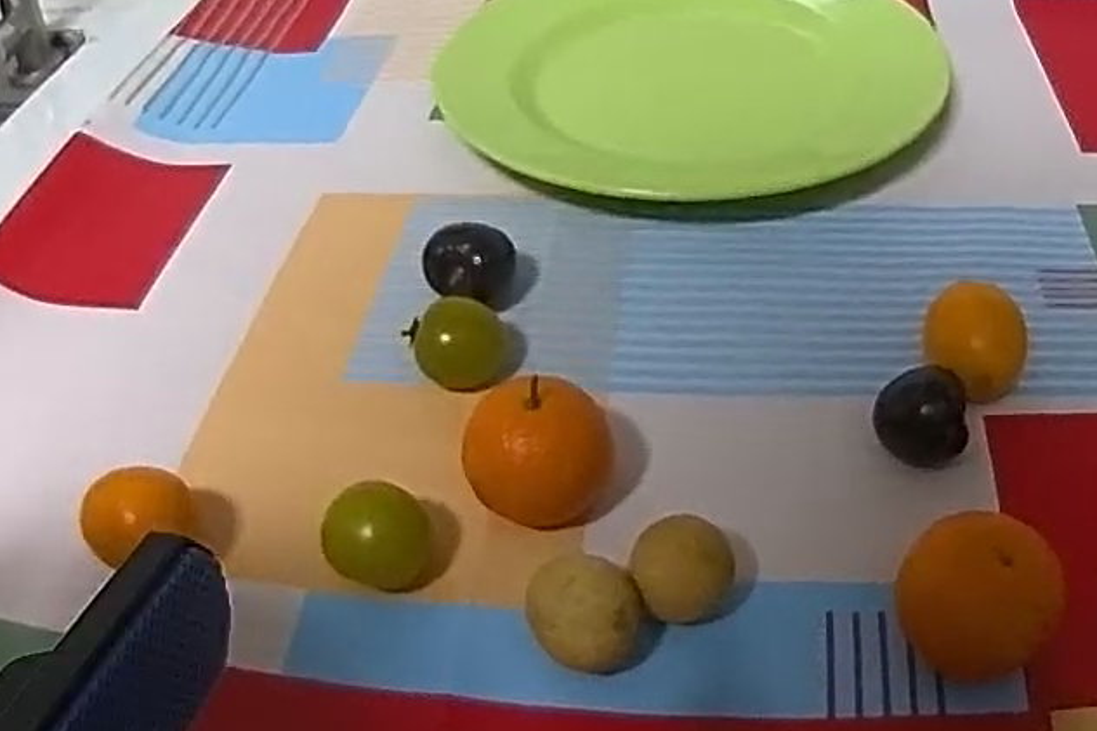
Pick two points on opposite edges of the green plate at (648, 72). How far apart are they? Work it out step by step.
Actual size ≈ 21.5 cm
Opposite edges: (434, 76), (948, 76)
Size in pixels = 948 - 434 = 514 px
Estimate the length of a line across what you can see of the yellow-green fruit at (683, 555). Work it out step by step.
Actual size ≈ 2.6 cm
Opposite edges: (683, 514), (683, 624)
Size in pixels = 624 - 514 = 110 px
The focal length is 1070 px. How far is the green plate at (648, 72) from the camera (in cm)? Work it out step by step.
Distance = focal length × actual size / size in pixels = 1070 × 21.5 / 514 = 44.8 cm
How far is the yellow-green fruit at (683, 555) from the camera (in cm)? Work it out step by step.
Distance = focal length × actual size / size in pixels = 1070 × 2.6 / 110 = 25.3 cm
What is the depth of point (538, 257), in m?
0.368
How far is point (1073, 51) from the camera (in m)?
0.485
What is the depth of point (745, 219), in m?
0.384
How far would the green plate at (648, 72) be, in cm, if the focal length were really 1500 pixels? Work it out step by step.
Distance = focal length × actual size / size in pixels = 1500 × 21.5 / 514 = 62.7 cm
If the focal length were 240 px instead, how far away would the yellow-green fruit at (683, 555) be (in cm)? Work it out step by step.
Distance = focal length × actual size / size in pixels = 240 × 2.6 / 110 = 5.7 cm
